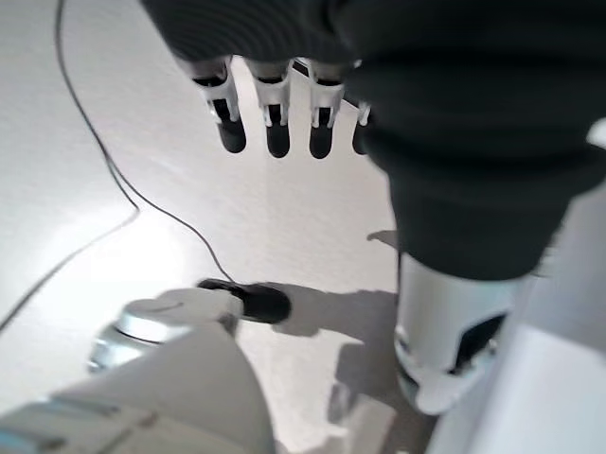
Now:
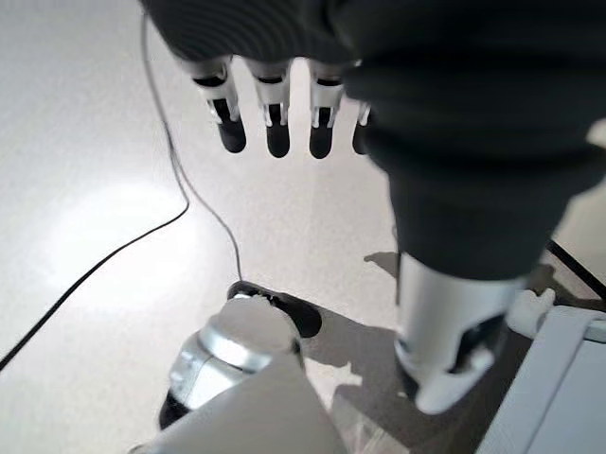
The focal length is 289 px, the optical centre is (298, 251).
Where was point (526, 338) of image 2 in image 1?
hidden
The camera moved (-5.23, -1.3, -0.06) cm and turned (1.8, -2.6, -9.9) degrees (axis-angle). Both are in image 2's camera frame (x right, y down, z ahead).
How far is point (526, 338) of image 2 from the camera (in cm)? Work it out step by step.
In image 1: hidden, so can't triangulate
Estimated depth ≈ 57.9 cm
